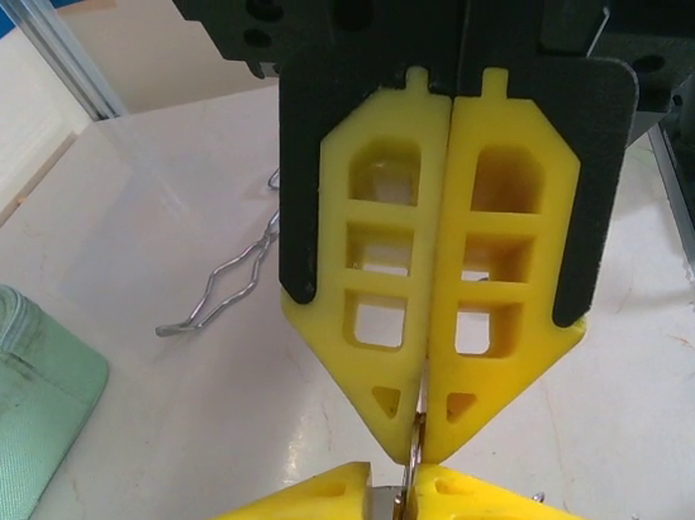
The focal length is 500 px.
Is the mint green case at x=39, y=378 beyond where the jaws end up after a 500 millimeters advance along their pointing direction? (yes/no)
no
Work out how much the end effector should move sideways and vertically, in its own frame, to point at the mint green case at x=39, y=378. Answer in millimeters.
228 millimeters left, then 114 millimeters down
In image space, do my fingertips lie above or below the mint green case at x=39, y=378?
below
